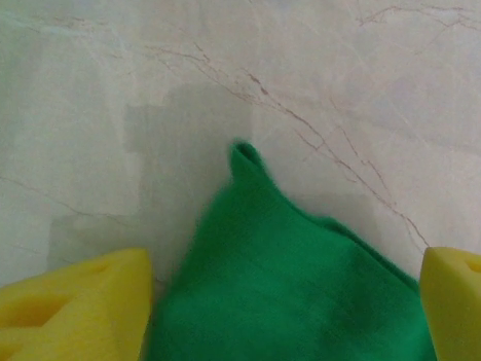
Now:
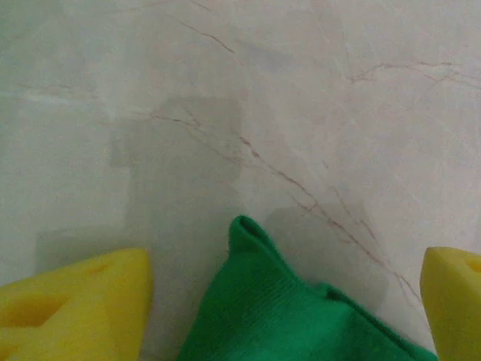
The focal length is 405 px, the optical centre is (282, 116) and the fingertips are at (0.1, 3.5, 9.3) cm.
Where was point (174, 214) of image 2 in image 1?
[183, 148]
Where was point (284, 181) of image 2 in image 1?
[292, 119]
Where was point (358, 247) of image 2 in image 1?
[365, 187]
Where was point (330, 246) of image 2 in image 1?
[337, 185]
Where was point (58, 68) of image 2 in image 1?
[71, 0]
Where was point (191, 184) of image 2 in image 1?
[201, 120]
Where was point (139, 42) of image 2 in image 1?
out of view
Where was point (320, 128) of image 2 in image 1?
[328, 68]
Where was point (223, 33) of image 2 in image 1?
out of view
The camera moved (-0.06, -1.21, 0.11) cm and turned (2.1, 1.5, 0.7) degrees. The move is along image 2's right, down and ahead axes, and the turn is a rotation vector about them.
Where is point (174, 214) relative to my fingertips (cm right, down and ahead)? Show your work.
Match in image 1: (183, 148)
Lens distortion: small
With the camera's turn undone = (183, 148) rotated by (-2.1, -1.5, -0.7) degrees = (172, 165)
Parallax in y = 165 - 214 = -49 px
Pixels from centre = 165 - 116 = 49 px
Depth = (focal length × move down - pixels from centre × move ahead) / parallax = (405 × (-1.21) - 49 × 0.11) / (-49) = (-490.05 - 5.39) / (-49) = -495.44 / (-49) = 10.1 cm
Right of the camera = (x - centre x) × depth / focal length = (174 - 282) × 10.1 / 405 = -2.7 cm
Down from the camera = (y - centre y) × depth / focal length = (214 - 116) × 10.1 / 405 = 2.4 cm
From the fingertips = (right, down, depth) - fingertips = (-2.7, 2.4, 10.1) - (0.1, 3.5, 9.3) = (-2.8, -1.1, 0.8) cm
Between the fingers? maybe
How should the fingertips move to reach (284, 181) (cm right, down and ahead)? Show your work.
Match in image 1: (292, 119)
Lens distortion: small
With the camera's turn undone = (292, 119) rotated by (-2.1, -1.5, -0.7) degrees = (282, 134)
Parallax in y = 134 - 181 = -47 px
Pixels from centre = 134 - 116 = 18 px
Depth = (focal length × move down - pixels from centre × move ahead) / parallax = (405 × (-1.21) - 18 × 0.11) / (-47) = (-490.05 - 1.98) / (-47) = -492.03 / (-47) = 10.5 cm
Right of the camera = (x - centre x) × depth / focal length = (284 - 282) × 10.5 / 405 = 0.1 cm
Down from the camera = (y - centre y) × depth / focal length = (181 - 116) × 10.5 / 405 = 1.7 cm
From the fingertips = (right, down, depth) - fingertips = (0.1, 1.7, 10.5) - (0.1, 3.5, 9.3) = (0.0, -1.8, 1.2) cm
Between the fingers? no
